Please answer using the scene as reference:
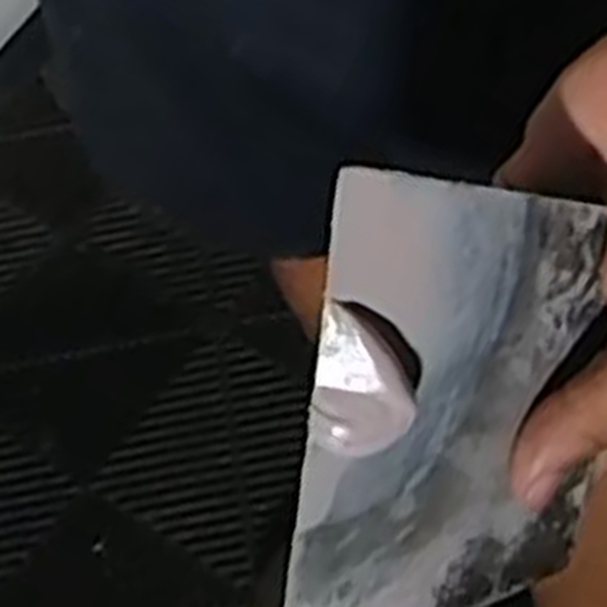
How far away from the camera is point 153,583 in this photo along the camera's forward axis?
1.091m

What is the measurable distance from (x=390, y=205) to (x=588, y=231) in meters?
0.066

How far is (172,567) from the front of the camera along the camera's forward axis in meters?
1.091

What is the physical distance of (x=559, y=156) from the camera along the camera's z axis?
13.55 inches

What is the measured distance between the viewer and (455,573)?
1.157 ft

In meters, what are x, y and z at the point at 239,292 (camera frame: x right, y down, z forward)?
(-0.060, -0.010, 1.190)

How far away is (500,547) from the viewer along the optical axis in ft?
1.177

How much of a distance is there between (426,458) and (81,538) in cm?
84.8

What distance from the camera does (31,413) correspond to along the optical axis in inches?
46.56

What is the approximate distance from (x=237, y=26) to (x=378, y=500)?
0.244m

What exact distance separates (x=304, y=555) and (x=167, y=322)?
35.15 inches

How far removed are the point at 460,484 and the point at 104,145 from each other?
0.477 metres

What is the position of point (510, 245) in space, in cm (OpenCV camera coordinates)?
(5.2, -1.5, 31.5)

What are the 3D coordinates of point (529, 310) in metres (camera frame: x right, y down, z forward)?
(0.060, 0.002, 0.327)

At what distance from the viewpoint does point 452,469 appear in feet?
1.099

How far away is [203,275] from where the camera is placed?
121.3 cm

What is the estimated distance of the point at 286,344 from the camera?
1.159 meters
